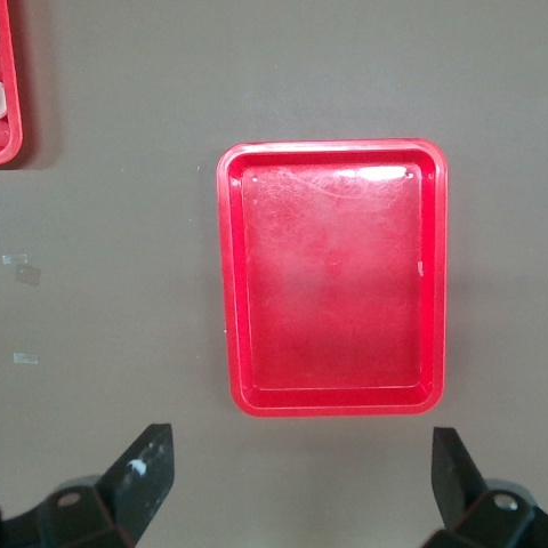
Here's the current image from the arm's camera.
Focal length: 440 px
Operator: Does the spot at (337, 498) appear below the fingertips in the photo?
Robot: Yes.
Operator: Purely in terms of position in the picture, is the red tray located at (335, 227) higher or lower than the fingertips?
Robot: In the picture, the red tray located at (335, 227) appears higher than the fingertips.
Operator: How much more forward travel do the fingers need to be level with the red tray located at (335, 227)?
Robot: 39.2 centimeters ahead.
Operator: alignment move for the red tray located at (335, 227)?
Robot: 1.3 centimeters to the right and 7.4 centimeters up to line up with the red tray located at (335, 227).
